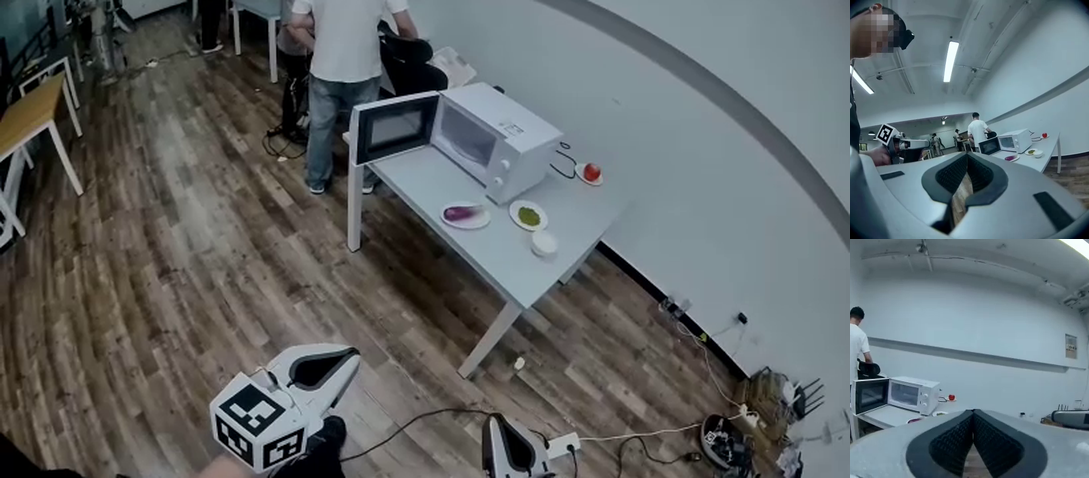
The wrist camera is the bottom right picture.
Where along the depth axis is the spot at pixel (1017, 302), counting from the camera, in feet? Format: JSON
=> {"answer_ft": 7.3}
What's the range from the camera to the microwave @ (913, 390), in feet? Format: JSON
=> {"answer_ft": 3.5}
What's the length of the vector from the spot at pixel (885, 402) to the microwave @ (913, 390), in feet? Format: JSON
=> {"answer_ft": 0.9}
